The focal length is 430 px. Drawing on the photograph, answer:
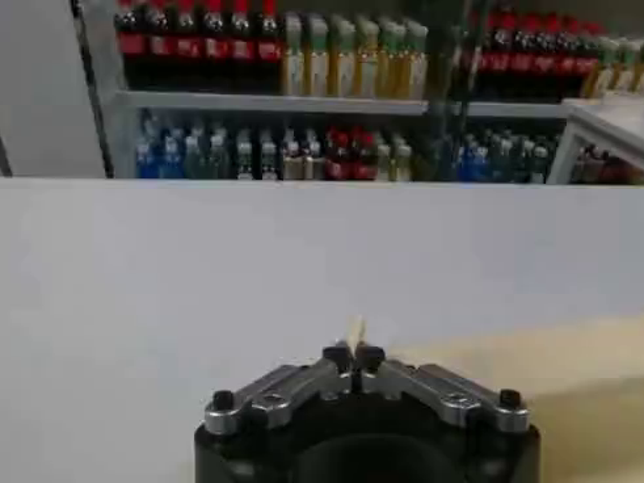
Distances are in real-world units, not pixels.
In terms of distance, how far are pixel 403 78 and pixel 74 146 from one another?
1.391 meters

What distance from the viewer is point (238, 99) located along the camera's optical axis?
119.6 cm

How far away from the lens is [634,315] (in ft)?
1.251

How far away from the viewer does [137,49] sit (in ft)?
3.719

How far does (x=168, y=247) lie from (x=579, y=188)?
566 mm

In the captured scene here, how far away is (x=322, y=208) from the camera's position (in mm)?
518

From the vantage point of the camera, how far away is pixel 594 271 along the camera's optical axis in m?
0.439

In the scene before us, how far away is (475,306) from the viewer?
14.88 inches

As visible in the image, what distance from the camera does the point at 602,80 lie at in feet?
4.425

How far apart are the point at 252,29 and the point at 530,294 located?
1055 mm

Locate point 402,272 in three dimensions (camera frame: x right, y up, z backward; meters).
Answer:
(0.077, -0.030, -0.416)

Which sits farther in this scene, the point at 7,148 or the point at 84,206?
the point at 7,148

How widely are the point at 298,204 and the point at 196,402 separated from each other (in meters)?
0.293

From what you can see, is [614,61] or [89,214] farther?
[614,61]

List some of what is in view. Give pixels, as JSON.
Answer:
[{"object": "shirt", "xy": [589, 368]}]

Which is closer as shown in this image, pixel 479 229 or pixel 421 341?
pixel 421 341

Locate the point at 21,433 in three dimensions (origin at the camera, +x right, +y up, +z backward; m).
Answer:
(-0.175, -0.112, -0.250)

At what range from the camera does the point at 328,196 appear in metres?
0.546
